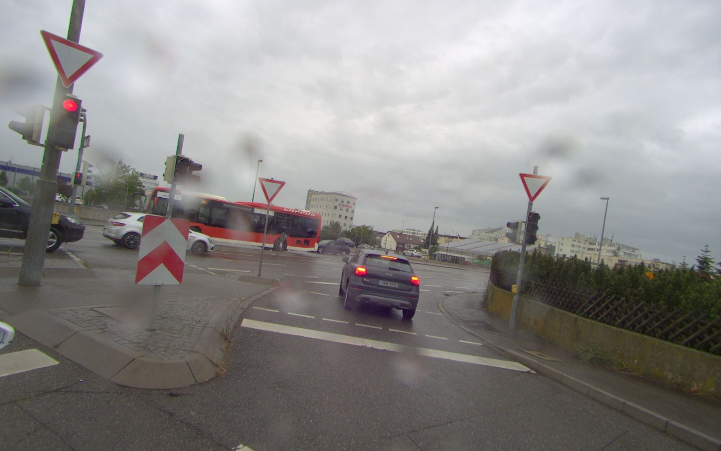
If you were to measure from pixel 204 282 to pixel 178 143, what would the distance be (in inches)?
128

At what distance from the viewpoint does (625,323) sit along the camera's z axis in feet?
23.8

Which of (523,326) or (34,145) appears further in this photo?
(523,326)

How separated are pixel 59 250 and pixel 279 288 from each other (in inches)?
274

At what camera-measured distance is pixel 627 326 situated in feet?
22.8

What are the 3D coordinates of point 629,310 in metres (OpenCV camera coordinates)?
(5.05, 1.37, 7.00)

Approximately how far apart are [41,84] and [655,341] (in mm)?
11006

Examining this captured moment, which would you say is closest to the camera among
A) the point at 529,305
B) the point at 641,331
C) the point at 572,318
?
the point at 641,331

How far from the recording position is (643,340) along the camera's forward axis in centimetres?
658

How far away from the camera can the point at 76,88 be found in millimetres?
6192

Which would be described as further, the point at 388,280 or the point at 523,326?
the point at 523,326

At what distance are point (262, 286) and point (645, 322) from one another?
349 inches

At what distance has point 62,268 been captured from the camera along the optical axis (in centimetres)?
751

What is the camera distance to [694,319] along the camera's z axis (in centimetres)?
599

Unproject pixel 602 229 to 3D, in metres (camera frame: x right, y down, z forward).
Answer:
(19.25, -0.48, 29.62)

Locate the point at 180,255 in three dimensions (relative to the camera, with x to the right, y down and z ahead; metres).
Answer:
(-2.11, 0.22, 4.31)

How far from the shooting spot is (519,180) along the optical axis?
32.6ft

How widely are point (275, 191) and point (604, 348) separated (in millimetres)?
9085

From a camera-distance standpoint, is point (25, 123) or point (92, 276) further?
point (92, 276)

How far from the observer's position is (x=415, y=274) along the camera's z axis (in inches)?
348

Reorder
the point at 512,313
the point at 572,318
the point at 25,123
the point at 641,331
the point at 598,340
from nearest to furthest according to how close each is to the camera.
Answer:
the point at 25,123
the point at 641,331
the point at 598,340
the point at 572,318
the point at 512,313

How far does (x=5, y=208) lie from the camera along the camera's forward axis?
31.6 ft

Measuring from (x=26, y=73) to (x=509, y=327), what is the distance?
11417mm
